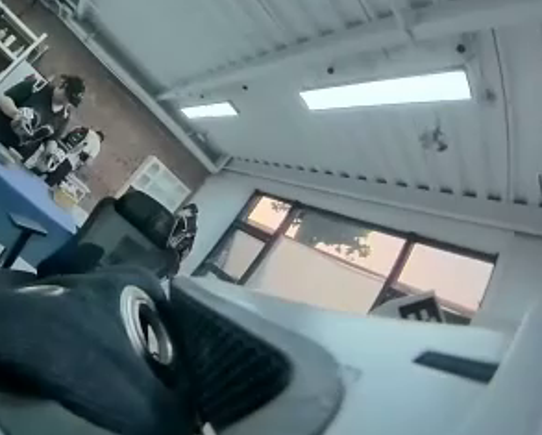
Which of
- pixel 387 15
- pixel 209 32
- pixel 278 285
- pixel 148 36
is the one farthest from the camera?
pixel 278 285

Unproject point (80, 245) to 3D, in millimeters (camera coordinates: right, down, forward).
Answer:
(-879, 180, 1149)

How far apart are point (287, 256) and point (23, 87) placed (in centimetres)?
383.1

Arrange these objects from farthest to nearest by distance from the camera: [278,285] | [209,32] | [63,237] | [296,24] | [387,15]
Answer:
[278,285] > [209,32] > [296,24] > [387,15] > [63,237]

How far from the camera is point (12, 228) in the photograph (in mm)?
1002

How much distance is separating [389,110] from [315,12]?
42.23 inches

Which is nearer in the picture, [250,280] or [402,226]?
[402,226]

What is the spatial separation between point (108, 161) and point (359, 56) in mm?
3935

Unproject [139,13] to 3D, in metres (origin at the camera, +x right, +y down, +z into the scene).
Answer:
(-1.501, -2.579, 2.643)

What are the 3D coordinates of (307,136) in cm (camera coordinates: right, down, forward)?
(48.5, -97.0, 349.0)

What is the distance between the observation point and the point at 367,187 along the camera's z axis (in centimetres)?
368.9

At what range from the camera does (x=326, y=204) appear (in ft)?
13.684

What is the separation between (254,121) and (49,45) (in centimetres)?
348.5

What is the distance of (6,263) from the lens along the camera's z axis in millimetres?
884

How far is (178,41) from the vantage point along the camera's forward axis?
288.2cm

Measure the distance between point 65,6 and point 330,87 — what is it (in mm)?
4103

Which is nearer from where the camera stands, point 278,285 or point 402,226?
point 402,226

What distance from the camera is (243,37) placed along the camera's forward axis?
7.864ft

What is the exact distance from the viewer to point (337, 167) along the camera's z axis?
3.807m

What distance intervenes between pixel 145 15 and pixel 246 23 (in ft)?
5.206

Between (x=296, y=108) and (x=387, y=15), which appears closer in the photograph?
(x=387, y=15)

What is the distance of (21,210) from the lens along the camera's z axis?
101.2 cm

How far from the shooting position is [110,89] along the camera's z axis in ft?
12.200
